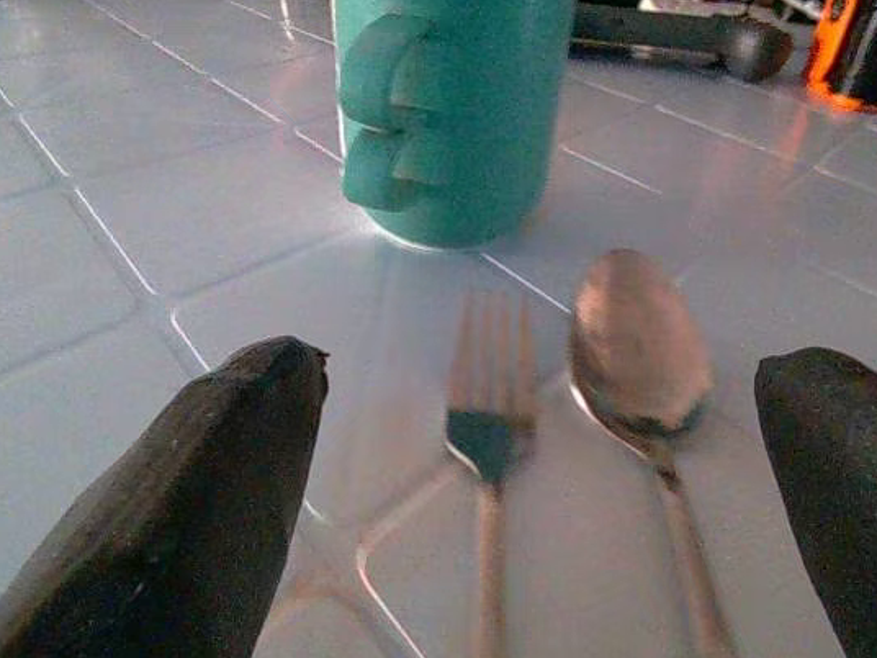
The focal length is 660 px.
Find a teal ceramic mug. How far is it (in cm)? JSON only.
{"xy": [450, 89], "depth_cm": 19.8}
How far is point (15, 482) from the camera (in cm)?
14.6
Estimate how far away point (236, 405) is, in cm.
7.4
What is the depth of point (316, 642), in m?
0.122
